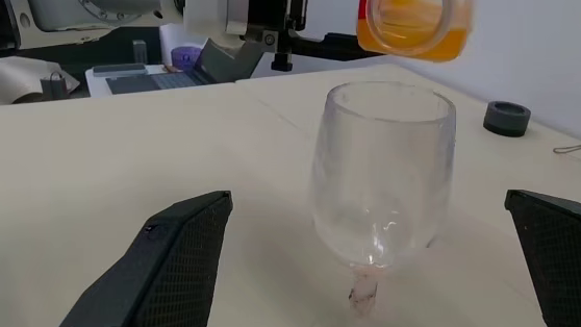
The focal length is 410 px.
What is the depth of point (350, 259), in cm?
19.9
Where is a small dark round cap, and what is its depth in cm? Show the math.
Location: (507, 118)
Endpoints: (486, 114), (527, 124)
Apparent span = sqrt((527 - 486)^2 + (124 - 114)^2) = 42 px
Real span: about 6.1 cm
Distance from the camera = focal length * real span / apparent span = 410 * 6.1 / 42 = 59.5 cm
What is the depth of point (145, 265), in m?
0.066
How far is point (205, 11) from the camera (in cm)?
22.6
